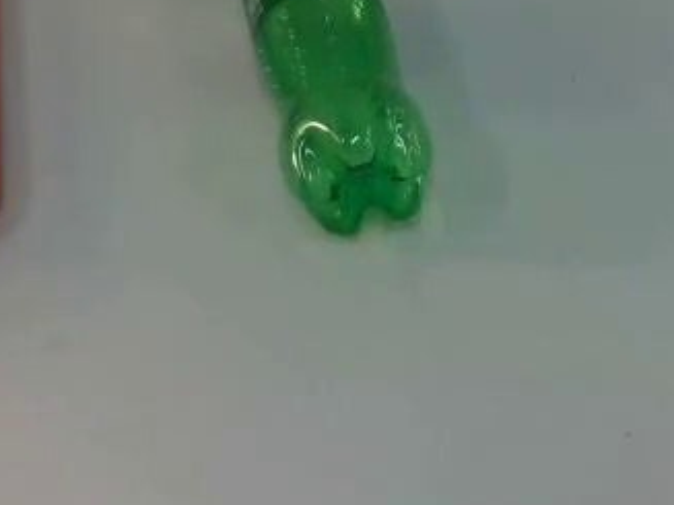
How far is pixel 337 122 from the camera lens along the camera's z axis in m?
0.49

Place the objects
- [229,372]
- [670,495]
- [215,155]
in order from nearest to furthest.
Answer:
[670,495] → [229,372] → [215,155]

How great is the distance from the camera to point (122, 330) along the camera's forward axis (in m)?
0.49

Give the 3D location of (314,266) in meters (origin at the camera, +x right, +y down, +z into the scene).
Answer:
(-0.009, 0.006, 0.509)

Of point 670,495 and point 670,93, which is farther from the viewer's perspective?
point 670,93

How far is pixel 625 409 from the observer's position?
1.478ft

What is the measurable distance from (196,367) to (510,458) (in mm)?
124

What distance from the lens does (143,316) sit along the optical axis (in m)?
0.50

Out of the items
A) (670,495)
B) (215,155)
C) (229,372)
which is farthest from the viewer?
(215,155)

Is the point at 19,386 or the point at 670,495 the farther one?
the point at 19,386

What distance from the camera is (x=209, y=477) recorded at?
0.45m

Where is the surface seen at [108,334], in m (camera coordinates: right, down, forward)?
(-0.087, 0.032, 0.493)

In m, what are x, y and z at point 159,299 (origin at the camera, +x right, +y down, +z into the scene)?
(-0.069, 0.019, 0.503)

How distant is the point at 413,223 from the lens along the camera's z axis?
52.1 cm

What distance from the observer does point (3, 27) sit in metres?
0.63

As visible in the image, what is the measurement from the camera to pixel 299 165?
50.0cm

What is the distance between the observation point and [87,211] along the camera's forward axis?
1.769 feet

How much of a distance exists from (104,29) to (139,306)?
17.9cm

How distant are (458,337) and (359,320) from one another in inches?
1.55

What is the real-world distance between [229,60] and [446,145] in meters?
0.12

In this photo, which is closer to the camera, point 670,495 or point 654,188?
point 670,495

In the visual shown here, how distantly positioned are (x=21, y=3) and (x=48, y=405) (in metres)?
0.25

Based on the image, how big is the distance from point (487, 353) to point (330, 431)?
0.221 feet
